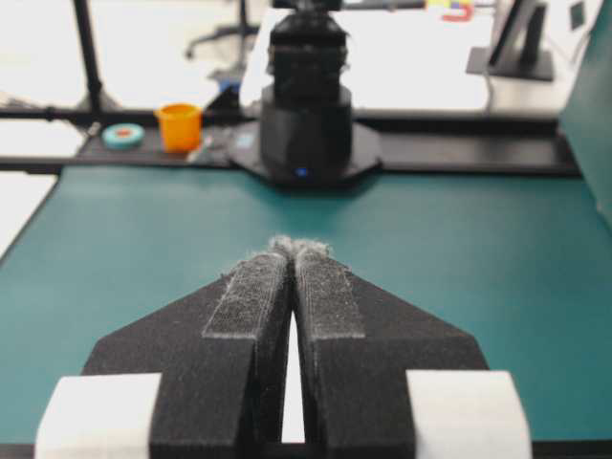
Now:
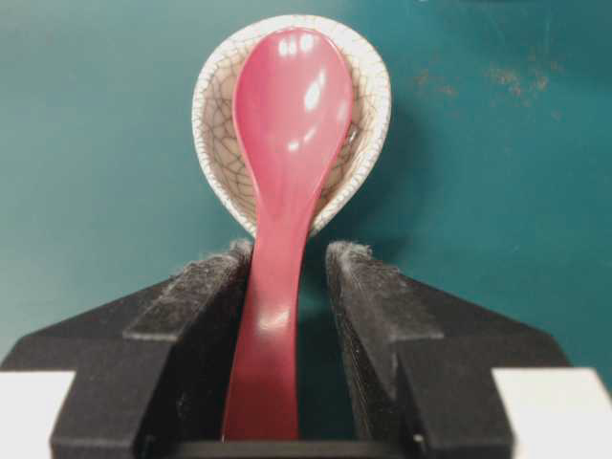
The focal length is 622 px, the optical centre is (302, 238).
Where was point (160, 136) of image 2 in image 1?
out of view
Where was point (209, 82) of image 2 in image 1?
out of view
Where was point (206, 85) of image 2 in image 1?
out of view
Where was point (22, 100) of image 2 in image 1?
out of view
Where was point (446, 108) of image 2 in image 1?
out of view
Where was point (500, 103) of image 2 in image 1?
out of view
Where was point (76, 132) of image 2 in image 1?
out of view
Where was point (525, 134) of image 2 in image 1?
out of view
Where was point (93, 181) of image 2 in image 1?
out of view
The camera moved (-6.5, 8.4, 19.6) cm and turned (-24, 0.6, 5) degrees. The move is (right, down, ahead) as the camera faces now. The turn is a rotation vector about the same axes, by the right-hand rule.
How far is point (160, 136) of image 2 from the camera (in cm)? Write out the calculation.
In image 1: out of view, so can't triangulate
Depth ≈ 22.9 cm
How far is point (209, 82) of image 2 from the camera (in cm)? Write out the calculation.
In image 1: out of view, so can't triangulate
Depth ≈ 20.3 cm
